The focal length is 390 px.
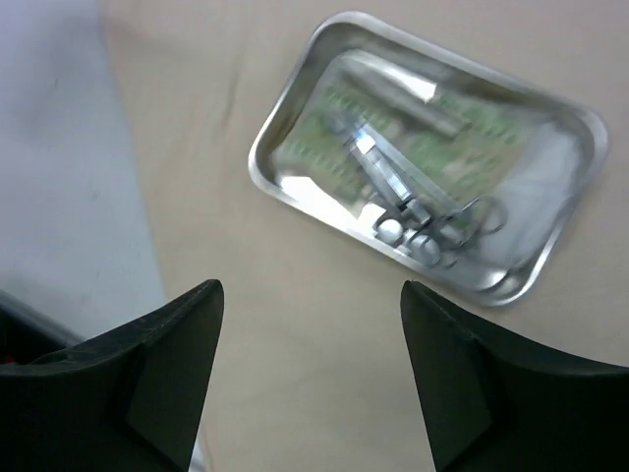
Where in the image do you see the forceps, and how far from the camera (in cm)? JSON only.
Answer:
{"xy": [389, 177], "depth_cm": 33.2}

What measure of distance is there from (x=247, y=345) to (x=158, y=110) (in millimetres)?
243

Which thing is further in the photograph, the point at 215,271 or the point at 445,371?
the point at 215,271

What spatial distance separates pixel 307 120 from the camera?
35.0 cm

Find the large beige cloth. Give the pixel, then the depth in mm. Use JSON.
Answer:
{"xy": [197, 147], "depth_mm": 370}

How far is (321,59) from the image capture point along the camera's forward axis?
35.0 centimetres

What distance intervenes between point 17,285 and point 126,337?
1.355ft

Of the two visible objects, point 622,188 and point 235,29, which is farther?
point 235,29

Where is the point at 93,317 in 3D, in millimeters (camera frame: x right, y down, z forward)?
(-218, 82, 383)

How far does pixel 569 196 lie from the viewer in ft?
0.996

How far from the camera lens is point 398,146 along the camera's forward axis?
13.10 inches

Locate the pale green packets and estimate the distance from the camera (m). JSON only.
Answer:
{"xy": [334, 147], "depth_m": 0.343}

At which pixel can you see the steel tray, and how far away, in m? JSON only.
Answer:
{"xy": [472, 67], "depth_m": 0.322}

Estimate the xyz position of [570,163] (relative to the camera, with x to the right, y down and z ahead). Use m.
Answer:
(0.206, -0.057, 0.305)

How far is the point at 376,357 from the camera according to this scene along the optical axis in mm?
326

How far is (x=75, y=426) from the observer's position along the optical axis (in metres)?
0.060

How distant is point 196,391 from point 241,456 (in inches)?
10.76

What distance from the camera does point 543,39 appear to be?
31.6cm

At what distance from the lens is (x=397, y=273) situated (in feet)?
1.072

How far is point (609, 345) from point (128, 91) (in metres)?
0.481

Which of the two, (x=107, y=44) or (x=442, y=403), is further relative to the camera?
(x=107, y=44)
